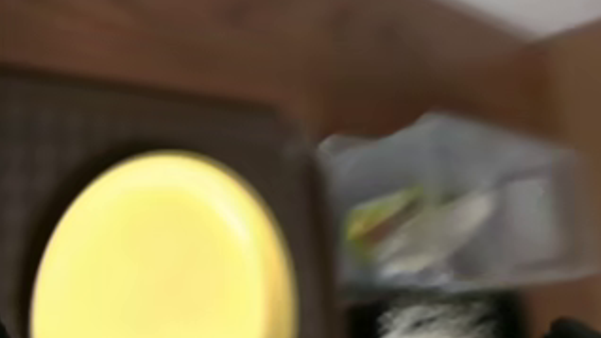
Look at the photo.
1. distance camera the surface at (354, 87)
Measure in inches. No need to be exact.
23 inches
2. What's the depth to the surface at (324, 80), in inches? No need to be exact.
22 inches
3. Depth to the surface at (475, 321), please. Measure in inches. No need to be exact.
26 inches
4. What depth does the camera see the surface at (503, 267) at, in inches? No need to be exact.
28 inches
5. In three-dimensional space, how far apart are the surface at (503, 267) and the surface at (324, 80), in inches? No need to be exact.
13 inches
6. In this picture, how far from the camera is the surface at (584, 63), in inches? No need to be exact.
38 inches
7. Is it the surface at (377, 0) or the surface at (59, 84) that's farther from the camera?
The surface at (377, 0)
8. Quick check: how far is the surface at (475, 321) from the surface at (354, 87), in inches? No need to be exact.
11 inches
